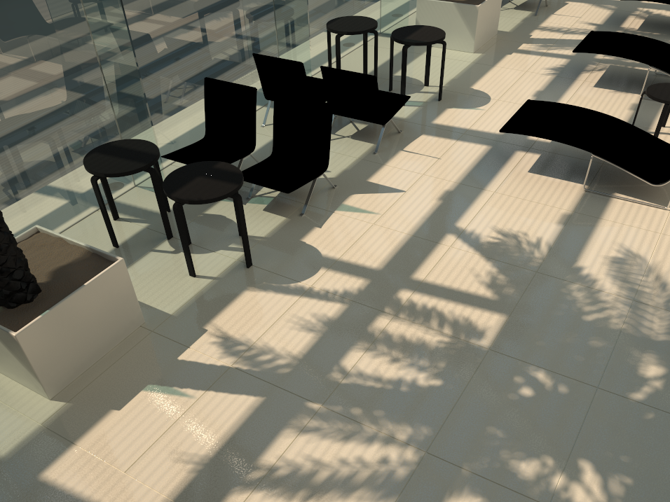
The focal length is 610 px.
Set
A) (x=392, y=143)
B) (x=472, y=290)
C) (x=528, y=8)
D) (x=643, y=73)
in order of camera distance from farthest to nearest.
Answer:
(x=528, y=8) → (x=643, y=73) → (x=392, y=143) → (x=472, y=290)

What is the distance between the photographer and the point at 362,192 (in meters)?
6.70

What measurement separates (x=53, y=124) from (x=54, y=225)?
94 cm

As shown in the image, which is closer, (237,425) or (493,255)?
(237,425)

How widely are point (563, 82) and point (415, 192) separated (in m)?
3.63

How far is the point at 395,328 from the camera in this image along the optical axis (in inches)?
193

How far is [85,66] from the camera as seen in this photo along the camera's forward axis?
6.12 m

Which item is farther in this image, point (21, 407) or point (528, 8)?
point (528, 8)

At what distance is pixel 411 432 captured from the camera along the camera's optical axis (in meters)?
4.02

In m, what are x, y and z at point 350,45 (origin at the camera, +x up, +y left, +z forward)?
(3.11, -0.23, 10.17)

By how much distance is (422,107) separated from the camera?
27.7 ft

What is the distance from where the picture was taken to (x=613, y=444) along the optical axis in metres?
3.88

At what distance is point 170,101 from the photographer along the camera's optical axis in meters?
7.15

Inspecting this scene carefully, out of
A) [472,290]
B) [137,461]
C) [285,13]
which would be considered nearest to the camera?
[137,461]

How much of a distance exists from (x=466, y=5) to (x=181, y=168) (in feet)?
19.6

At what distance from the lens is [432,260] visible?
18.5 ft

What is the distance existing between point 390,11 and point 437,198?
17.1 ft

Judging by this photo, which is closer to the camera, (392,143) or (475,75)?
(392,143)

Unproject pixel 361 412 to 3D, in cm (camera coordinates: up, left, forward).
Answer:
(-113, -19, 418)

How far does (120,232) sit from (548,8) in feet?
29.5

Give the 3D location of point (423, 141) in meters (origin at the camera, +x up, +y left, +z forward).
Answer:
(1.28, -1.06, 7.64)

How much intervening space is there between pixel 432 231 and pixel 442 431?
2.47 meters

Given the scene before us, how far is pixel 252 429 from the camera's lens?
4.09 m
